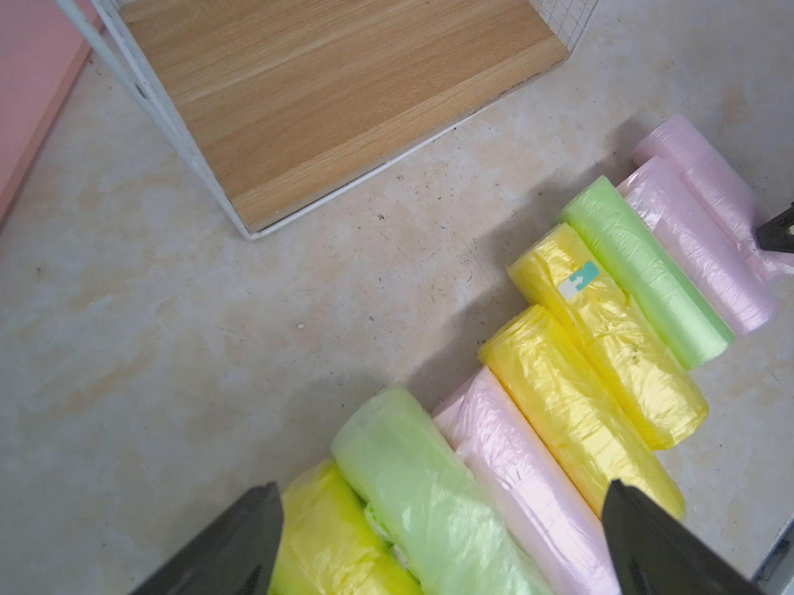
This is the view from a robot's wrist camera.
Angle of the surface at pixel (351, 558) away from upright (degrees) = 79
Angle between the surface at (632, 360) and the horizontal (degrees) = 9
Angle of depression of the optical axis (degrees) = 76
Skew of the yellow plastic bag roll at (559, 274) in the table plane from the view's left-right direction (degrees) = 53
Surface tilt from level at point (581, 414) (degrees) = 8
